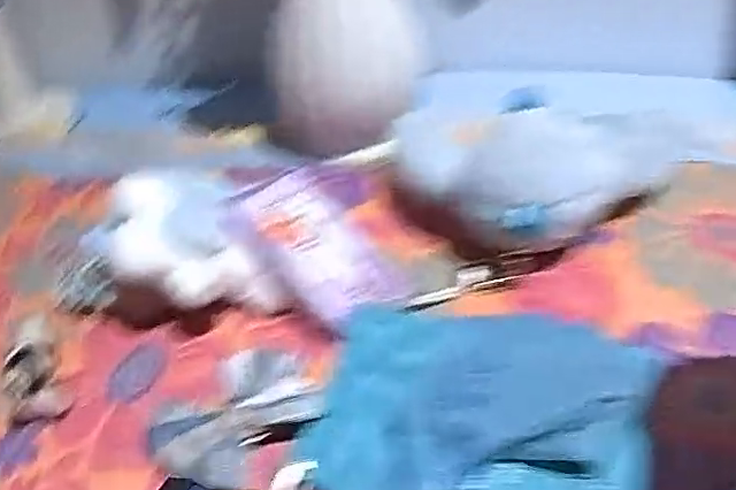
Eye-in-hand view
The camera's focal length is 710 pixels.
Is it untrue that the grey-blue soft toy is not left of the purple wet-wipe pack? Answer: no
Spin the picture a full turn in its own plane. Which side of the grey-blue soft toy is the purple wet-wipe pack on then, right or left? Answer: left
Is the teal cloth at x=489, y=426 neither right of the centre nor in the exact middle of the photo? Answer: no
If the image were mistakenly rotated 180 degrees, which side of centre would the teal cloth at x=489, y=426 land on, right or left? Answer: left
